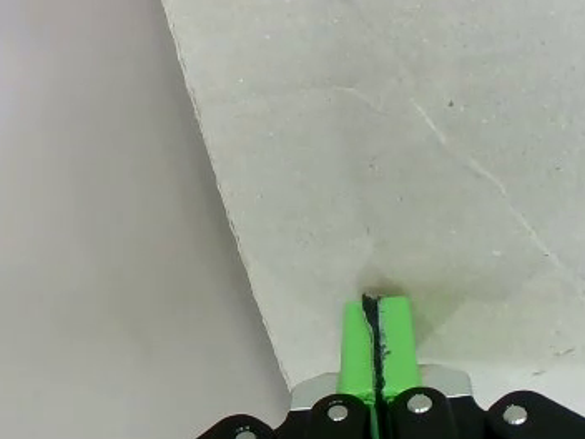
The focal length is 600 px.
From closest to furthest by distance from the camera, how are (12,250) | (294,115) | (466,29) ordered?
1. (466,29)
2. (294,115)
3. (12,250)

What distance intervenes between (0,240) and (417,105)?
19.5 cm

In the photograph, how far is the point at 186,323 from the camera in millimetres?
252

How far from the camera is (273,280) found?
6.54 inches

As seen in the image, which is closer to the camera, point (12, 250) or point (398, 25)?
point (398, 25)

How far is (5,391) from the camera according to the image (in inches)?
11.18

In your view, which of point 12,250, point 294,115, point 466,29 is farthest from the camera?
point 12,250

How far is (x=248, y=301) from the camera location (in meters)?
0.245

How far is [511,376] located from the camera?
154 millimetres

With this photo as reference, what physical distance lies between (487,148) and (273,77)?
52mm

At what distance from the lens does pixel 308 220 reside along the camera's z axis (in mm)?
154

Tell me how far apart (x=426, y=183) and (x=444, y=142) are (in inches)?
0.44

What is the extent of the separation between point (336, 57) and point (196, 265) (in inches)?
5.11

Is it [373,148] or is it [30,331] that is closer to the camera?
[373,148]

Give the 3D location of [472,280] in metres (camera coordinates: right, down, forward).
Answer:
(0.045, 0.016, 0.146)

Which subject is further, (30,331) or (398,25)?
(30,331)

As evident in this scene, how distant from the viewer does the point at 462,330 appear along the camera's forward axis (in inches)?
6.02

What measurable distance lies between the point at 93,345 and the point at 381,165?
0.591 feet

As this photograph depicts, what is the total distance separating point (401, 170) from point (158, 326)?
0.154m

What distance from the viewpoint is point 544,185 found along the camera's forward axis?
0.129 metres

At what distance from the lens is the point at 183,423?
0.279 m

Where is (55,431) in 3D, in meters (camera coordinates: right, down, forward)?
(-0.127, 0.115, 0.293)

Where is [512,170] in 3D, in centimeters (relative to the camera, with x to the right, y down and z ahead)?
(5.0, -1.1, 13.0)
